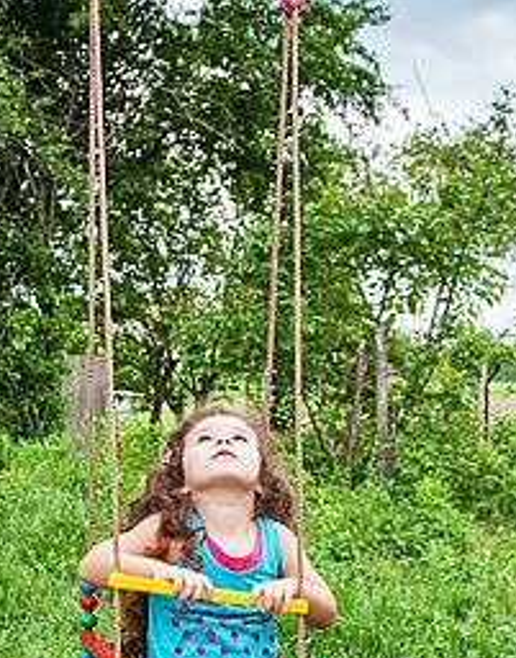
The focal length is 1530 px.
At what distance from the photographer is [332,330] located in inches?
377

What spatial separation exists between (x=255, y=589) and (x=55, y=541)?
12.6 feet

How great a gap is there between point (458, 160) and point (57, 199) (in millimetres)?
4048

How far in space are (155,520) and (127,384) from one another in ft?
32.2

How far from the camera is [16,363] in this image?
13.1m

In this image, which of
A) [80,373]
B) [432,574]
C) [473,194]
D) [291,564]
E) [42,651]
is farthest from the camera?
[80,373]

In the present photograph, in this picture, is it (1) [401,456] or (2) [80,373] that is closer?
(1) [401,456]

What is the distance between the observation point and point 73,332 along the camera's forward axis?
13116 millimetres

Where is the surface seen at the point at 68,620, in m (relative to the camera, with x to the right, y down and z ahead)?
(-0.71, 1.09, 5.72)

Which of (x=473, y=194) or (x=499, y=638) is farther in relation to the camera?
(x=473, y=194)

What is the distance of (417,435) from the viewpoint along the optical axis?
10.1m

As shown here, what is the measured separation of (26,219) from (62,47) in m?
1.80

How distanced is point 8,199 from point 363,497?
5969mm

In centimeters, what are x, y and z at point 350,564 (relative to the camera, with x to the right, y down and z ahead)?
(43, 110, 716)

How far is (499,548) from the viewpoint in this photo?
8284mm

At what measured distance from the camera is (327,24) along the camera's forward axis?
1433cm

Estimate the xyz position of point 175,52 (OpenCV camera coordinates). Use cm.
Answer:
(-75, -251, 1414)

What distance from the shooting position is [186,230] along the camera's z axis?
1402 centimetres

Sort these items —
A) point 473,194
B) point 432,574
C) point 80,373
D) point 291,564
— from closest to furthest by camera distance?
point 291,564 → point 432,574 → point 473,194 → point 80,373

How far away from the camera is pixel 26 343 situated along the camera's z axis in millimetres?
12866

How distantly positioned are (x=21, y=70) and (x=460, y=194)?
5599 millimetres

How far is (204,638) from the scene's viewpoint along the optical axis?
310 centimetres

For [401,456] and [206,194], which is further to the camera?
[206,194]
